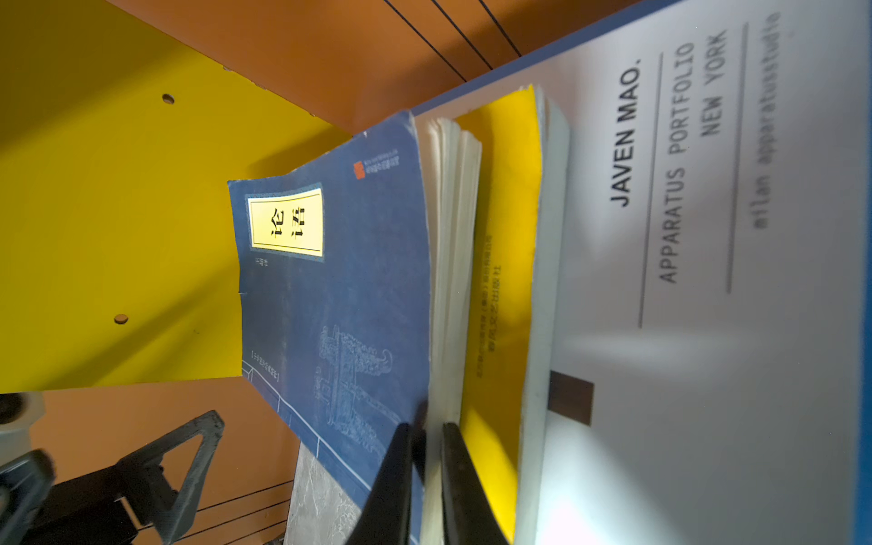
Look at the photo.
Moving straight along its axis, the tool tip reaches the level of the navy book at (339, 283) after 5 cm.
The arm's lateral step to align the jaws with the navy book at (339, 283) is 3 cm left.
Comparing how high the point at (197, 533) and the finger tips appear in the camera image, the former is lower.
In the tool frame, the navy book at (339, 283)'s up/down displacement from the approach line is 2 cm up.
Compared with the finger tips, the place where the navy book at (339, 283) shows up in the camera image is higher.
